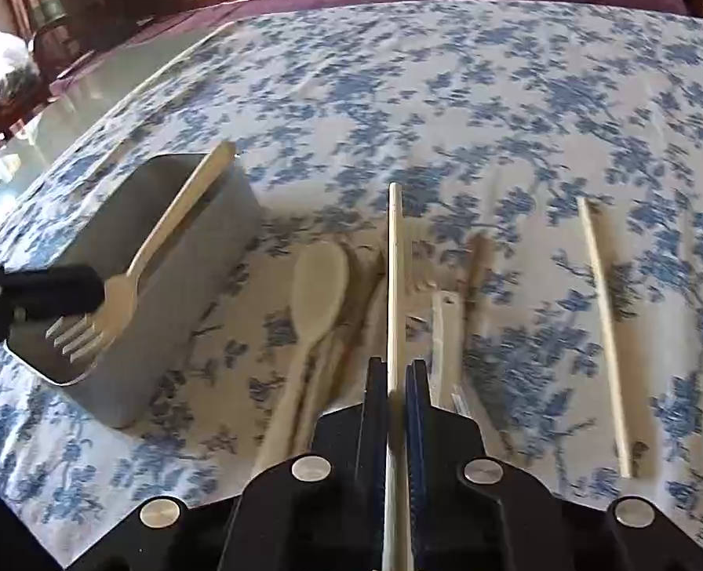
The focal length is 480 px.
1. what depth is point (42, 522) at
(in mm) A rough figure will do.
239
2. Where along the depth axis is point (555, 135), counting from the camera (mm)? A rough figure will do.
358
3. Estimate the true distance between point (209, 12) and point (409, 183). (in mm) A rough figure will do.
1523
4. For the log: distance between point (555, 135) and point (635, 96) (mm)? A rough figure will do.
114
